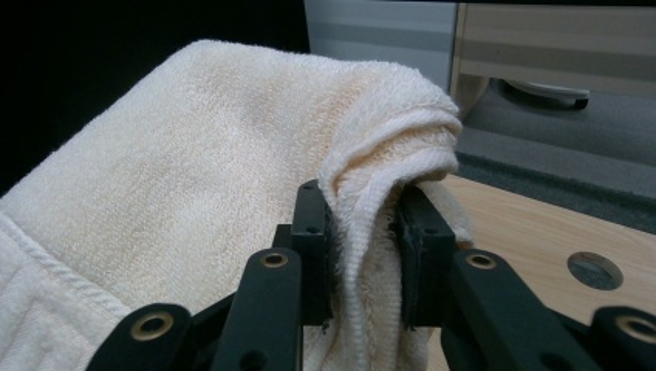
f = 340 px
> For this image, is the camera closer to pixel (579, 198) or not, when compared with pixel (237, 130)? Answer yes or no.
No.
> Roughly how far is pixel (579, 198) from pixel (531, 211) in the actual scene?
105.0 cm.
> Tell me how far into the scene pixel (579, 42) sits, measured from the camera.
108.7 cm.
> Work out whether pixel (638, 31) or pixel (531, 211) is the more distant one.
Pixel (638, 31).
